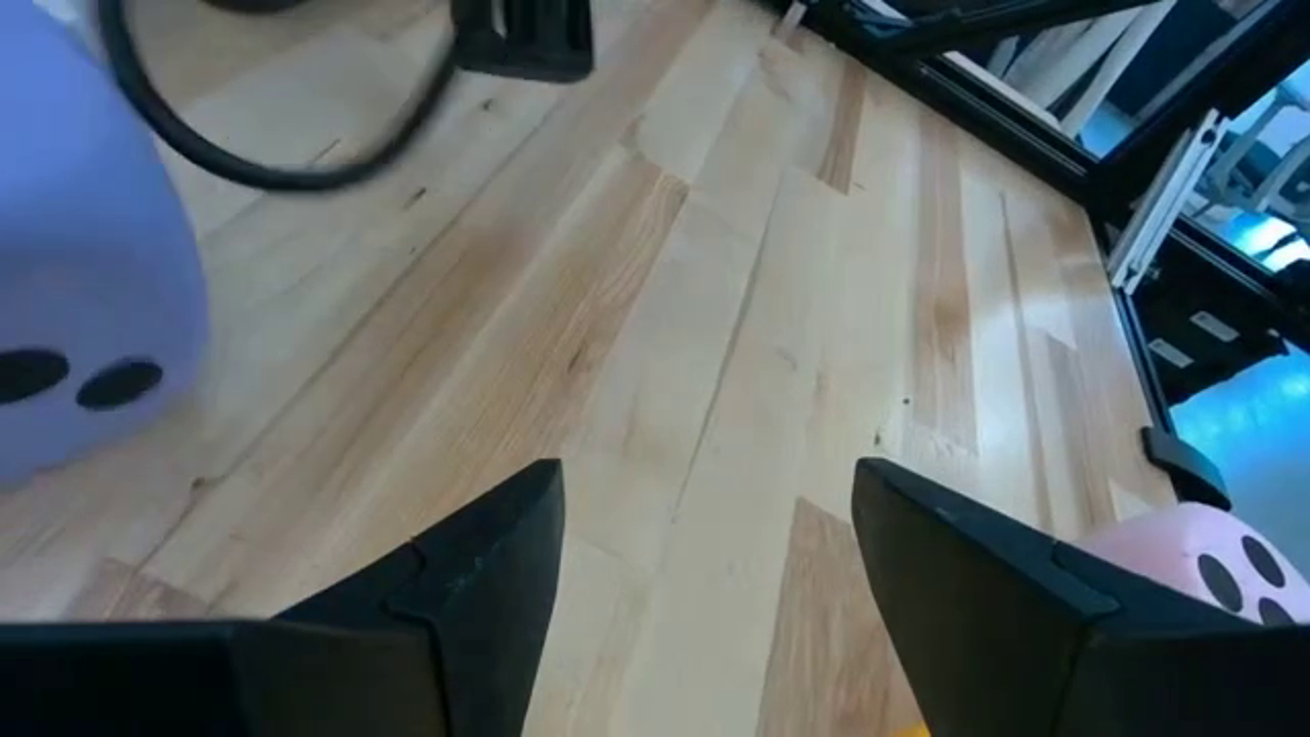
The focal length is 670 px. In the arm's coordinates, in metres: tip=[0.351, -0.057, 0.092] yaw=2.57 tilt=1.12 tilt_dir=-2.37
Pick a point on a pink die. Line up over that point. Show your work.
Pink die: pixel (1208, 564)
Going straight down, the gripper lands at: (544, 669)
Error right in the image ~ 0.175 m
Error up in the image ~ 0.028 m
Image right, in the arm's axes = (cos(yaw), sin(yaw)) = (cos(2.57), sin(2.57)) = (-0.841, 0.541)
Image up, in the arm's axes = (-sin(yaw), cos(yaw)) = (-0.541, -0.841)
Move = error right * image right + error up * image up = 0.175 * (-0.841, 0.541) + 0.028 * (-0.541, -0.841) = (-0.162, 0.071) m
New position = tip + move = (0.351, -0.057) + (-0.162, 0.071) = (0.189, 0.014) m
Length of the move = sqrt((-0.162)**2 + 0.071**2) = 0.177 m
Lined up to begin with (within 0.02 m)? 0.177 >= 0.02, so no
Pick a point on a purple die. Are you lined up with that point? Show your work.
Purple die: pixel (84, 308)
Going straight down, the gripper lands at: (544, 669)
Error right in the image ~ -0.119 m
Error up in the image ~ 0.042 m
Image right, in the arm's axes = (cos(yaw), sin(yaw)) = (cos(2.57), sin(2.57)) = (-0.841, 0.541)
Image up, in the arm's axes = (-sin(yaw), cos(yaw)) = (-0.541, -0.841)
Move = error right * image right + error up * image up = -0.119 * (-0.841, 0.541) + 0.042 * (-0.541, -0.841) = (0.077, -0.100) m
New position = tip + move = (0.351, -0.057) + (0.077, -0.100) = (0.428, -0.157) m
Length of the move = sqrt(0.077**2 + (-0.100)**2) = 0.126 m
Lined up (within 0.02 m)? 0.126 >= 0.02, so no
